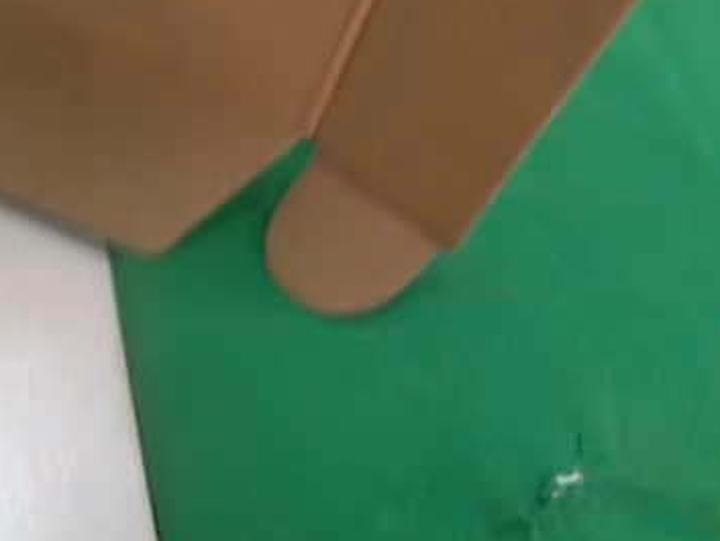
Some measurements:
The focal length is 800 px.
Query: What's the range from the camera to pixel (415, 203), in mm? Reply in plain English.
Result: The z-distance from the camera to pixel (415, 203) is 219 mm.
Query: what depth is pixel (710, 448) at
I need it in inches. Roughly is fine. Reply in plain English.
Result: The camera sees pixel (710, 448) at a depth of 10 in.
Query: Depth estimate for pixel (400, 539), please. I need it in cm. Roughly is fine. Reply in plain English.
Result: Looking through the camera, pixel (400, 539) is about 20 cm away.
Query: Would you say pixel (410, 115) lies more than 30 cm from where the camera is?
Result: No
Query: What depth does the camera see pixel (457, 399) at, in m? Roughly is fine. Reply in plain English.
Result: The range from the camera to pixel (457, 399) is 0.23 m.
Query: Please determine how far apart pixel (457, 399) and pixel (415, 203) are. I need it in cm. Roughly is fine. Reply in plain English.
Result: From pixel (457, 399) to pixel (415, 203) it is 6 cm.
